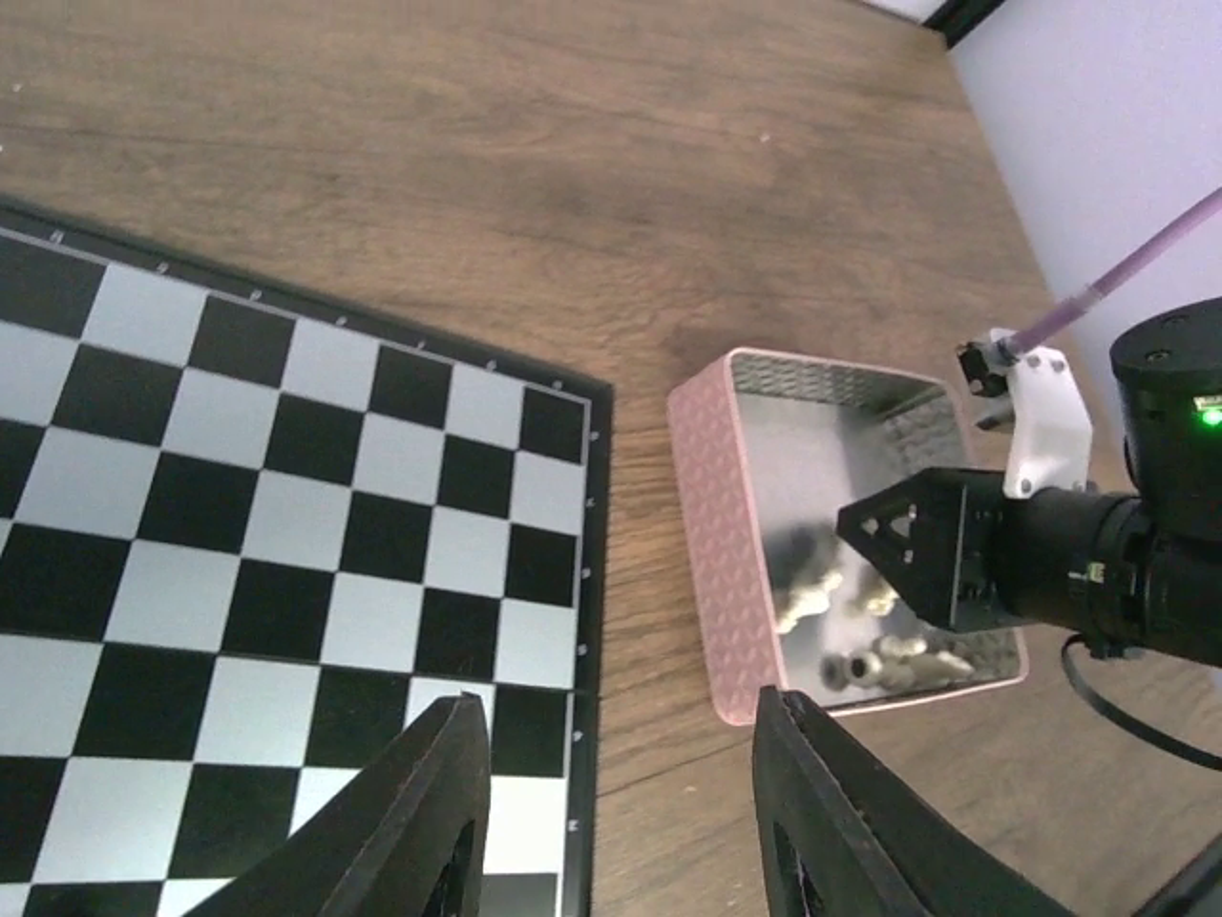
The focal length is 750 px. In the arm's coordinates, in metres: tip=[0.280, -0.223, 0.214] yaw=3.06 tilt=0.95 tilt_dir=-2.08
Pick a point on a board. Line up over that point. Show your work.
Board: pixel (298, 516)
Going straight down, the gripper lands at: (340, 764)
Gap right in the image ≈ -0.025 m
Gap up in the image ≈ 0.082 m
Image right, in the arm's axes = (cos(yaw), sin(yaw)) = (cos(3.06), sin(3.06)) = (-0.997, 0.082)
Image up, in the arm's axes = (-sin(yaw), cos(yaw)) = (-0.082, -0.997)
Move = gap right * image right + gap up * image up = -0.025 * (-0.997, 0.082) + 0.082 * (-0.082, -0.997) = (0.018, -0.084) m
Goal = tip + move = (0.280, -0.223) + (0.018, -0.084) = (0.298, -0.307) m
Length of the move = sqrt(0.018^2 + (-0.084)^2) = 0.086 m
Lined up to begin with (within 0.02 m)? 0.086 >= 0.02, so no
